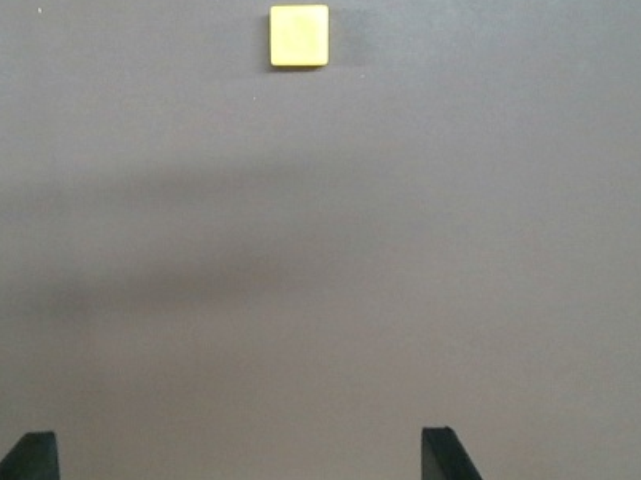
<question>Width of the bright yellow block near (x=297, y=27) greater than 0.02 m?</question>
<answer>Yes</answer>
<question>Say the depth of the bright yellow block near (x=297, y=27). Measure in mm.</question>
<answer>~536 mm</answer>
